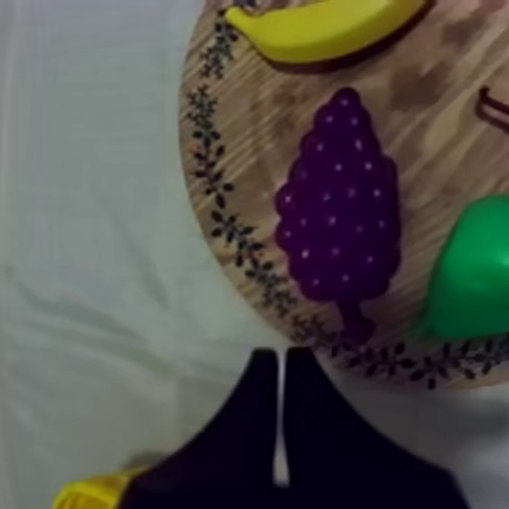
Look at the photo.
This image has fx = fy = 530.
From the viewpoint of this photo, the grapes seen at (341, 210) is twenty-seven centimetres away.
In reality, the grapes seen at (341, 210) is six centimetres wide.
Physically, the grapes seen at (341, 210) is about twelve centimetres in length.
